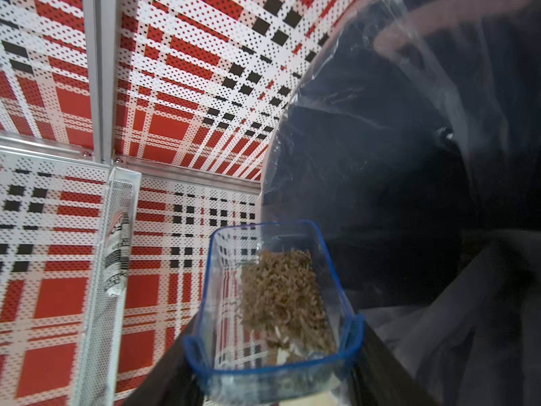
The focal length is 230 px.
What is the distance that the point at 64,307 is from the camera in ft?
1.520

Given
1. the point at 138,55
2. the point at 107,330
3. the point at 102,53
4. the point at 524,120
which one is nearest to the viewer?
the point at 524,120

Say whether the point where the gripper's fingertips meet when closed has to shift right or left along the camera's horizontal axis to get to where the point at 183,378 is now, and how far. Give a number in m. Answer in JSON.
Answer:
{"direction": "left", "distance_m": 0.025}

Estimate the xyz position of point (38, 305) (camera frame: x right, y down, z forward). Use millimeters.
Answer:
(-447, 183, 446)

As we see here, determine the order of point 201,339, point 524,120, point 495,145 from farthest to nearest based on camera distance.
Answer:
point 495,145
point 524,120
point 201,339

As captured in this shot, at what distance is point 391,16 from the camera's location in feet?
0.458

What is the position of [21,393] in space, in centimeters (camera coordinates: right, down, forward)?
(-43.3, 30.9, 40.5)

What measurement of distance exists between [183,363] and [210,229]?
0.636 metres

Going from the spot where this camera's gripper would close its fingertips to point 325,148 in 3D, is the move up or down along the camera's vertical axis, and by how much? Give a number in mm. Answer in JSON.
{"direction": "up", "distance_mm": 101}

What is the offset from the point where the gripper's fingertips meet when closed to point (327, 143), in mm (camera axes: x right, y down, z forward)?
(56, -105, 133)

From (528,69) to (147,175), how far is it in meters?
0.680

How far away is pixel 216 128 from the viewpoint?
0.519m

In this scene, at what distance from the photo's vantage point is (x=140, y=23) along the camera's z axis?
0.987ft

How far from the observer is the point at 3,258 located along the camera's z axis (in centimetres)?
43.8

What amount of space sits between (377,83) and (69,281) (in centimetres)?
63.2

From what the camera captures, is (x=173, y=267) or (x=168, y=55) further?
(x=173, y=267)

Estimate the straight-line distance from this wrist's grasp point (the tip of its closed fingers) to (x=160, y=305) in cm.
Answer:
56.2

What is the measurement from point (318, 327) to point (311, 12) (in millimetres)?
378

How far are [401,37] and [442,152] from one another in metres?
0.121

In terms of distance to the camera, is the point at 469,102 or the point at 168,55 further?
the point at 168,55

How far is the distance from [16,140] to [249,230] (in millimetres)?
642

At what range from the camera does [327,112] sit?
210 millimetres

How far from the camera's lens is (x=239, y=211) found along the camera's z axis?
2.470 ft

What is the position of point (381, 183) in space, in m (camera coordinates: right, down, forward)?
(0.121, -0.019, 0.245)

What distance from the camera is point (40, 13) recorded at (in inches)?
10.81

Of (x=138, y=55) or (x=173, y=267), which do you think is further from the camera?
(x=173, y=267)

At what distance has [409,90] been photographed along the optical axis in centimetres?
17.7
